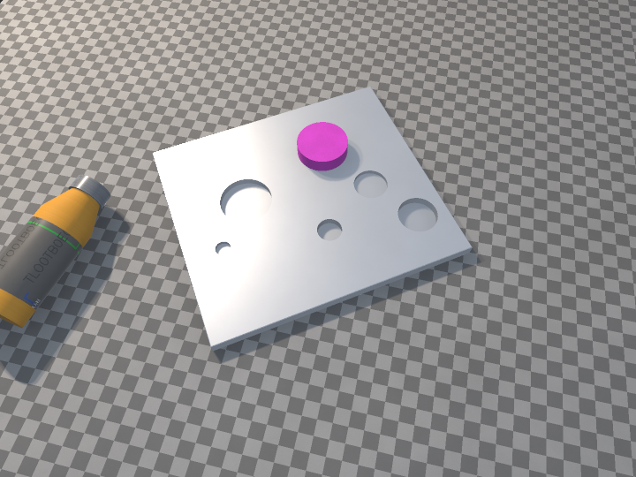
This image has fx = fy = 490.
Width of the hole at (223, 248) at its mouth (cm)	1.3 centimetres
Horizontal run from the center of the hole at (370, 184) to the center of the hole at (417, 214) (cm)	4.9 centimetres
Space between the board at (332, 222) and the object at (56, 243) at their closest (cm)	4.3 centimetres
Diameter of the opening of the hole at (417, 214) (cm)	3.3 centimetres
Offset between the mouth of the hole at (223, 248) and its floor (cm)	0.4 centimetres
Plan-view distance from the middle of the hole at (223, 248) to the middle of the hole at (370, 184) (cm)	13.8 centimetres
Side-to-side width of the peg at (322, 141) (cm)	4.5 centimetres
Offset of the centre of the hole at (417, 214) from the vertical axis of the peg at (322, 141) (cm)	10.5 centimetres
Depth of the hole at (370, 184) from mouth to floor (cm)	0.4 centimetres
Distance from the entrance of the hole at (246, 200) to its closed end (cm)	0.6 centimetres
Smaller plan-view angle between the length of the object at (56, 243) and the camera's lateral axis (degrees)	66 degrees
